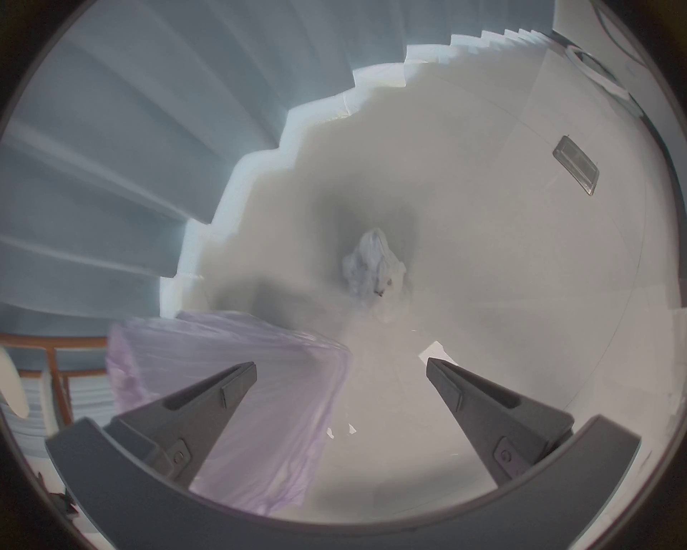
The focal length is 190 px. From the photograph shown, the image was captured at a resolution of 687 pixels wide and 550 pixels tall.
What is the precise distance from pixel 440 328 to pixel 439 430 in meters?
0.154

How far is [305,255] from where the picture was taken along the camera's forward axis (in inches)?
12.38

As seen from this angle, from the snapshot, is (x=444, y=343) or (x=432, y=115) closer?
(x=444, y=343)

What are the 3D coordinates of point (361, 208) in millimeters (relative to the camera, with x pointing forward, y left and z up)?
(294, -31, 109)

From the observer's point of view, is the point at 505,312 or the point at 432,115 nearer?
the point at 505,312

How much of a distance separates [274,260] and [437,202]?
0.299 meters

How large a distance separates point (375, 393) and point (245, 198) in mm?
473

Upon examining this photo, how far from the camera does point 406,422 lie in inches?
8.47

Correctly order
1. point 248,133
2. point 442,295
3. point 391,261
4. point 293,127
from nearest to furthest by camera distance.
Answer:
1. point 391,261
2. point 442,295
3. point 248,133
4. point 293,127

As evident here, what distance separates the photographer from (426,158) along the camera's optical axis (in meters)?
0.270

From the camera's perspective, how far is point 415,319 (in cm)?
24.3

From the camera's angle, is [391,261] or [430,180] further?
[430,180]

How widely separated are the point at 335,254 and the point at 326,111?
1.209ft

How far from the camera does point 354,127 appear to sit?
1.060ft

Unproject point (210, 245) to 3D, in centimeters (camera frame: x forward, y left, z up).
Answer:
(40.6, 33.4, 7.4)

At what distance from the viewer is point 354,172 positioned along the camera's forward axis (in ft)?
1.014

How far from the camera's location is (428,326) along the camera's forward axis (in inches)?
9.25

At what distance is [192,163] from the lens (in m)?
0.275

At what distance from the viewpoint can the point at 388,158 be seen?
29.2 cm

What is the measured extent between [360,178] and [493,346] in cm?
33.4

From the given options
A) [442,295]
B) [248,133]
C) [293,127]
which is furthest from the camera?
[293,127]

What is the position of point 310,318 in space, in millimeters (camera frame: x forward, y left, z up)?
(295, 51, -70)

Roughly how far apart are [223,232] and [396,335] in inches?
17.21
